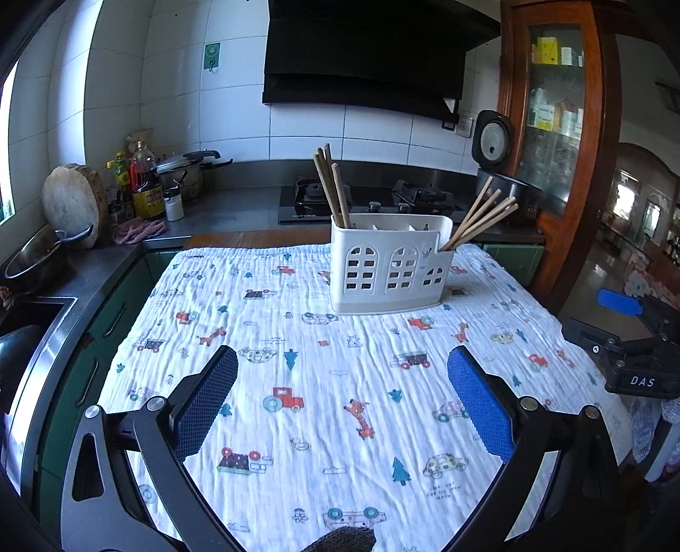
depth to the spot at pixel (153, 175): 68.9cm
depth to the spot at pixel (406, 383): 29.6cm
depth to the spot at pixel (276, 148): 104.0cm
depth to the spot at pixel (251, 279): 46.8cm
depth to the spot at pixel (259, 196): 96.6cm
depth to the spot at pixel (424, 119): 106.5cm
